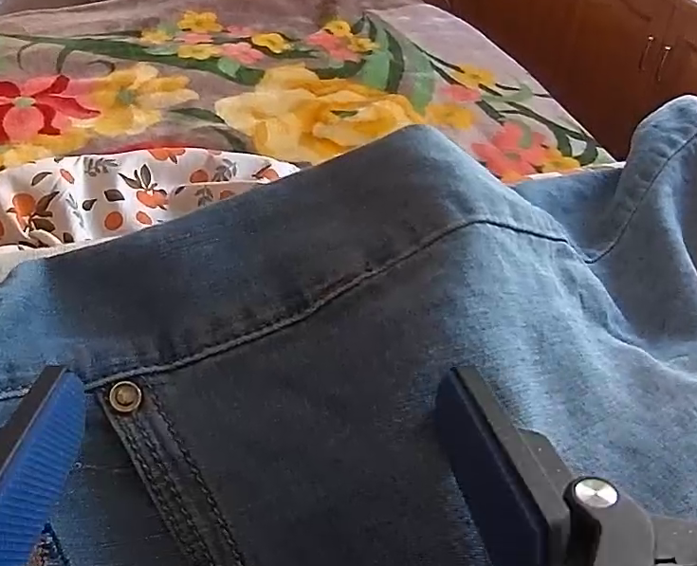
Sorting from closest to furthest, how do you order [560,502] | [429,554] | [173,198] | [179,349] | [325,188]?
[560,502], [429,554], [179,349], [325,188], [173,198]

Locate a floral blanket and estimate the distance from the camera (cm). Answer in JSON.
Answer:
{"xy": [132, 97], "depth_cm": 74.1}

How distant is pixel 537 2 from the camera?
1.496m

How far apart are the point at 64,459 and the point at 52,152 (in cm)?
62.5

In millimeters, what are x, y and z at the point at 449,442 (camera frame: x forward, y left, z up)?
(112, -20, -31)

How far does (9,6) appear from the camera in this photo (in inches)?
54.73

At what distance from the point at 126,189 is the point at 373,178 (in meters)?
0.427

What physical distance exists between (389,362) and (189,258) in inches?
2.55

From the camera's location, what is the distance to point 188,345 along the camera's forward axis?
150 millimetres

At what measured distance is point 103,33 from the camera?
86.9 centimetres

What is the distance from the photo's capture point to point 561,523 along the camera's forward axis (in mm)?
75

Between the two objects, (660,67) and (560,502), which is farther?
(660,67)

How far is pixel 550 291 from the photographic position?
0.538 ft

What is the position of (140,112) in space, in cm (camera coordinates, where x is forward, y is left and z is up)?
(71.5, 27.2, 22.5)

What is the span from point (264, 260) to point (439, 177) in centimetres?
5.7

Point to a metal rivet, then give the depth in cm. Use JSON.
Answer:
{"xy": [122, 397], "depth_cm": 14.0}

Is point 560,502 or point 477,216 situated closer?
point 560,502

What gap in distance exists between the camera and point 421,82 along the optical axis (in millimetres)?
951

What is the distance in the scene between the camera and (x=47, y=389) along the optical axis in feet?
0.324
